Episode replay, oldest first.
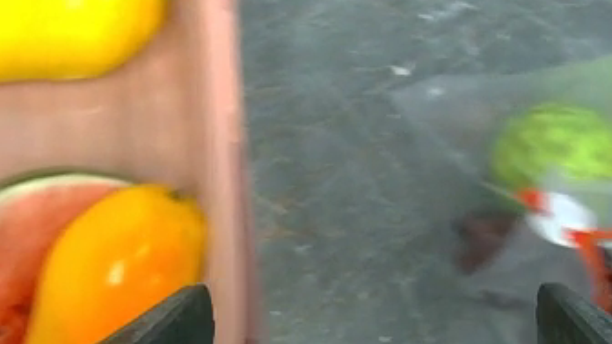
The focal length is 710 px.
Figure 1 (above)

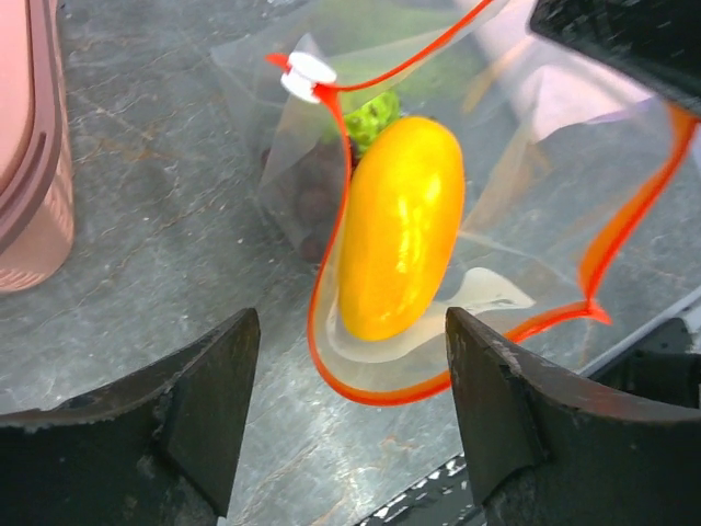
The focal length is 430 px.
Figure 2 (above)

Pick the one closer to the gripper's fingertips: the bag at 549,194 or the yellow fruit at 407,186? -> the yellow fruit
